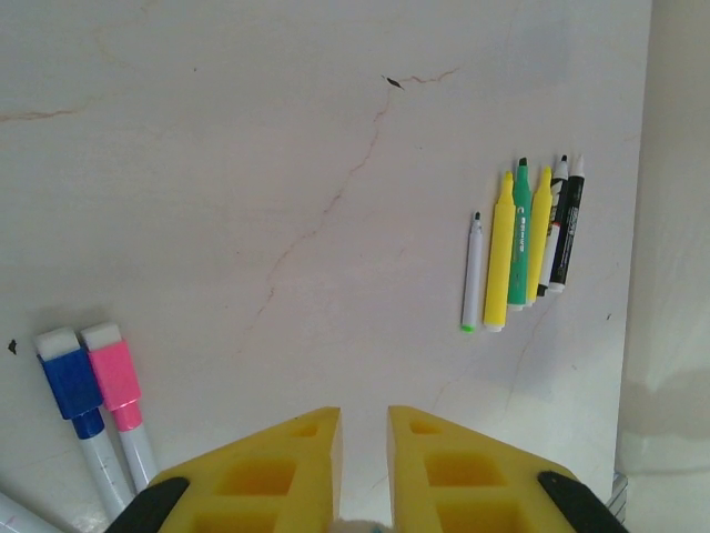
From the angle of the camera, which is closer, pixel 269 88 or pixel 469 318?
pixel 269 88

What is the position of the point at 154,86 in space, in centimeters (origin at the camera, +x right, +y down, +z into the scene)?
(-7.8, -7.0, 16.9)

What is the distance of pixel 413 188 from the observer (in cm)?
27.4

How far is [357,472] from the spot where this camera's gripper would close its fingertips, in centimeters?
19.1

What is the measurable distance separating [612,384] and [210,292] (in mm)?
575

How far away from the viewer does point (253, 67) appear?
195 mm

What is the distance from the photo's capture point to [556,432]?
1.509 feet

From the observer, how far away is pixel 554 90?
0.390 metres

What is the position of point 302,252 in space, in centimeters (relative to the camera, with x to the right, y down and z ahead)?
(-2.7, -0.7, 22.2)

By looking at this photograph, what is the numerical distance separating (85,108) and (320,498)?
15.8 centimetres

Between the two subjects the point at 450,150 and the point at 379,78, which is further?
the point at 450,150

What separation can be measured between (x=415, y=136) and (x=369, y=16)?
72 mm

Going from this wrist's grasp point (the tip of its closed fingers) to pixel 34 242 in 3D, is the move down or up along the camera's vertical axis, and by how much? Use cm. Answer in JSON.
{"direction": "up", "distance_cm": 4.3}

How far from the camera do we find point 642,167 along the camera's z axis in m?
0.601

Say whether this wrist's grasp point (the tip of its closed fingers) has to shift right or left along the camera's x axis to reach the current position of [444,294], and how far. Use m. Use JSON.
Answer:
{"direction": "right", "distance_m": 0.061}

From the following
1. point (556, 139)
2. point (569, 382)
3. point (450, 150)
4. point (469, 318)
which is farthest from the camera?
point (569, 382)

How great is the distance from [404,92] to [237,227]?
13.6 cm

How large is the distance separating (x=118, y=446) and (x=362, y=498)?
0.155 meters

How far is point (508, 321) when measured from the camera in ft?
1.213

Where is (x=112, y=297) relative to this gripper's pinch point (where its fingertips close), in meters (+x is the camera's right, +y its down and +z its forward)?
(-0.094, -0.023, 0.072)

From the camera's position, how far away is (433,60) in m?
0.277

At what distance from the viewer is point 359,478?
0.867 feet

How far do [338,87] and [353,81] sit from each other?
11mm

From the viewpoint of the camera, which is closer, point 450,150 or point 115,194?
point 115,194

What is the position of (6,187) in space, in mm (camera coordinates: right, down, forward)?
(-114, -26, 141)

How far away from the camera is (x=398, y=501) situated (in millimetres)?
67

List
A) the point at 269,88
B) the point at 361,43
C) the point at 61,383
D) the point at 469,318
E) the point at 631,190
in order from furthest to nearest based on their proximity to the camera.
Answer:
the point at 631,190 → the point at 469,318 → the point at 361,43 → the point at 269,88 → the point at 61,383
